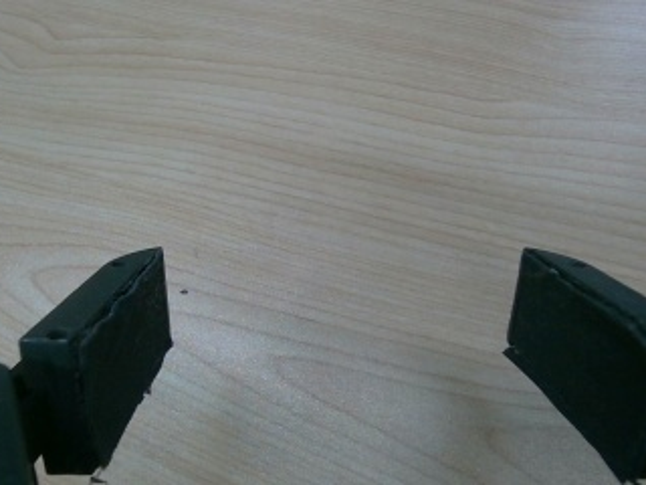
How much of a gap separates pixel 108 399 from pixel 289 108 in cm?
14.1

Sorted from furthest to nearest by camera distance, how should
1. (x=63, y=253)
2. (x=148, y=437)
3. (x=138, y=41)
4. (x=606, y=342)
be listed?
(x=138, y=41) → (x=63, y=253) → (x=148, y=437) → (x=606, y=342)

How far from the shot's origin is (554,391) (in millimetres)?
87

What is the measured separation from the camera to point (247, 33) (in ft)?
0.694

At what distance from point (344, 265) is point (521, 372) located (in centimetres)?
5.8

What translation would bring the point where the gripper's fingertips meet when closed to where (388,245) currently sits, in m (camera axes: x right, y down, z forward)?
(0.018, -0.005, 0.032)

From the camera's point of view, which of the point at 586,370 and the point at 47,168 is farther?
the point at 47,168

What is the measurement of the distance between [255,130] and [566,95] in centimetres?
12.5

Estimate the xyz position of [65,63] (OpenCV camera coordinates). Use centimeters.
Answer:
(-12.5, -8.7, 20.5)

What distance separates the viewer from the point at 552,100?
0.178 metres

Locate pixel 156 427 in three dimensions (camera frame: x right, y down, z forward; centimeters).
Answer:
(-4.5, 5.0, 11.6)

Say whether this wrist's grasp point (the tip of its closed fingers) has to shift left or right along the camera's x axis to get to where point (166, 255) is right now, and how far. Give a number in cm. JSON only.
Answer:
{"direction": "left", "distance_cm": 5.6}

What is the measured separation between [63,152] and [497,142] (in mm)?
171

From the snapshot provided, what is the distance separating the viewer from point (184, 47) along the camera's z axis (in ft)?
0.681

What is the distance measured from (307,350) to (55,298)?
0.276 ft

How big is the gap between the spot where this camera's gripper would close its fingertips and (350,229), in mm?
38

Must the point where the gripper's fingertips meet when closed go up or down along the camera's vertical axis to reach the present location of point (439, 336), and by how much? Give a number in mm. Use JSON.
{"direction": "down", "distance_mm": 20}

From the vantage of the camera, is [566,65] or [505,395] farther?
[566,65]

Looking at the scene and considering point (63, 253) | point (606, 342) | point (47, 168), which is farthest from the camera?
point (47, 168)

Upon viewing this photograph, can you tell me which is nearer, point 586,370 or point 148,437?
point 586,370

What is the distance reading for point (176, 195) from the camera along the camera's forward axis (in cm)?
15.9

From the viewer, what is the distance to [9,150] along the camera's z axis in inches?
6.86

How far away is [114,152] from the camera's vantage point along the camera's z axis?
0.172m

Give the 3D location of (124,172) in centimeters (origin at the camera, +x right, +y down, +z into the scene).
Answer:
(-7.7, -2.7, 16.6)

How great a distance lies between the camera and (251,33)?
0.211 meters

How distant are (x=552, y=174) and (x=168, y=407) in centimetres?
14.6

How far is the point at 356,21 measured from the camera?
0.213m
